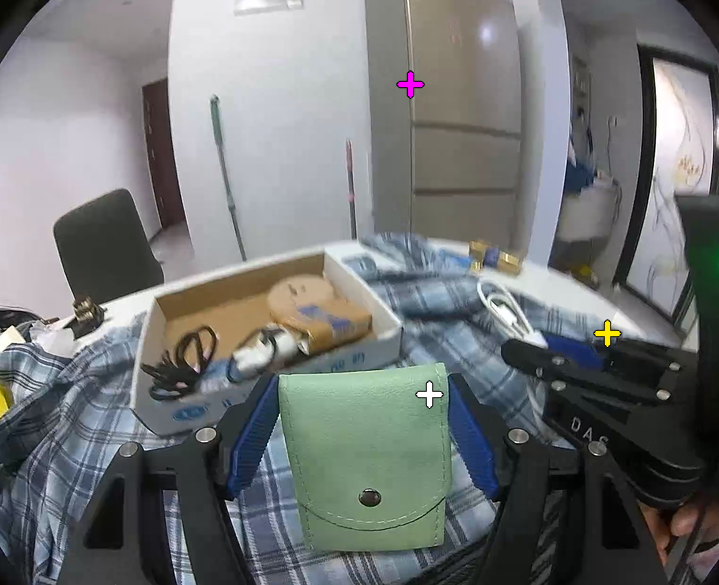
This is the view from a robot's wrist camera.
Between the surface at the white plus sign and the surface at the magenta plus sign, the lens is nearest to the surface at the white plus sign.
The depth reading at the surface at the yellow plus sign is 27 centimetres.
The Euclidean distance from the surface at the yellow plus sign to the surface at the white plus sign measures 33 centimetres.
